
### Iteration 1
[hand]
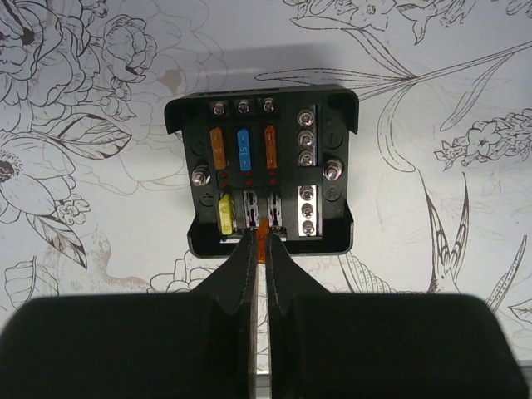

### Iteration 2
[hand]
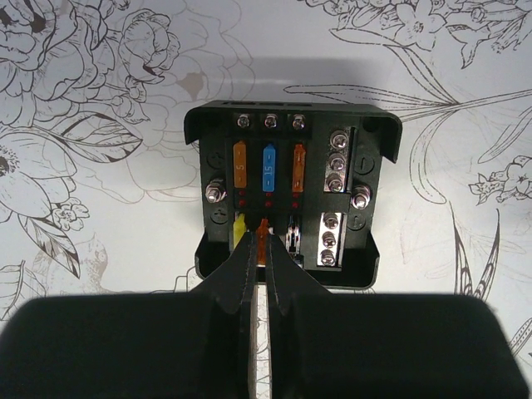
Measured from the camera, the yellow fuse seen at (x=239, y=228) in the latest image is 15.3 centimetres away.
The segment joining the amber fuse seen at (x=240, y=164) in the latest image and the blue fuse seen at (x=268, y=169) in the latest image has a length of 1.2 centimetres.
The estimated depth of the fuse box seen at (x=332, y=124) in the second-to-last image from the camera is 15.7 centimetres.
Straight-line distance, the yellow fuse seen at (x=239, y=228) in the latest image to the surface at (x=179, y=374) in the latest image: 12.4 centimetres.
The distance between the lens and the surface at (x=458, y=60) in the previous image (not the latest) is 16.3 centimetres.
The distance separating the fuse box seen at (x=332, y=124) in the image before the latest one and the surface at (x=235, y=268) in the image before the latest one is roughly 9.1 centimetres.
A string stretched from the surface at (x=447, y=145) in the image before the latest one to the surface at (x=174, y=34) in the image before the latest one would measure 15.8 centimetres.
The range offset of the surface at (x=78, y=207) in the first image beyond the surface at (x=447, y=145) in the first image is 2.8 centimetres.
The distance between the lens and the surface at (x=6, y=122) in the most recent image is 17.3 centimetres.
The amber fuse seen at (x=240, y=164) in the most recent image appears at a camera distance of 14.3 centimetres.
